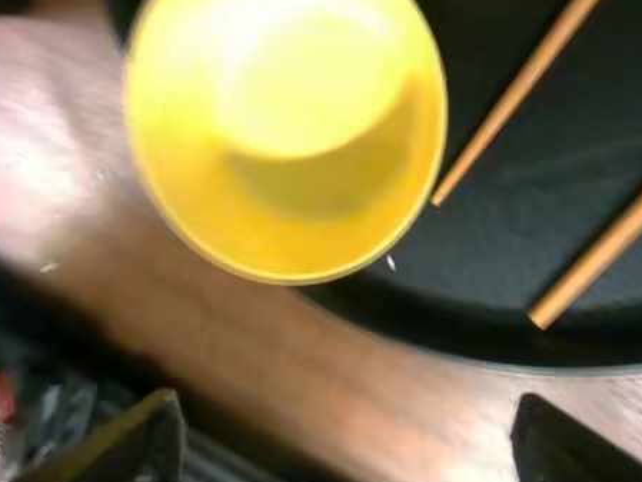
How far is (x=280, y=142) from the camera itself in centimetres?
21.3

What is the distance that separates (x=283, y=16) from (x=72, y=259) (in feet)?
0.63

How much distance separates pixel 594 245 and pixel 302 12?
0.15 meters

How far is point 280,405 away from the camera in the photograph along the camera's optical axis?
269mm

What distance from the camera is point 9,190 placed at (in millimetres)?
279

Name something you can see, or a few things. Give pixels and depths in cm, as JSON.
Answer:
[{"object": "bowl", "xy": [285, 125], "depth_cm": 21.0}]

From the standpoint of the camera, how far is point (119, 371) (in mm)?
300

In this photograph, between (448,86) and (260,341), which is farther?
(260,341)

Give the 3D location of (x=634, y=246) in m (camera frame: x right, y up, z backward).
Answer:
(0.130, -0.002, -0.184)

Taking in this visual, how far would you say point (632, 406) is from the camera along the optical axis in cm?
20.8

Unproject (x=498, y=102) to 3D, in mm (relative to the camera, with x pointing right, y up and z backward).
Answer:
(71, 56, -183)

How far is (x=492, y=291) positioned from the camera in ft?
0.68

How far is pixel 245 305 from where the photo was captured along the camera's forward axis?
0.837 feet

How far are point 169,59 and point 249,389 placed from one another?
183mm

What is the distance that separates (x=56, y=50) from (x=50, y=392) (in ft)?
0.63

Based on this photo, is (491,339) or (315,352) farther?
(315,352)

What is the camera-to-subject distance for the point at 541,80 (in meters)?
0.18

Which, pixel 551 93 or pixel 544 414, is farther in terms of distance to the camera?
pixel 551 93
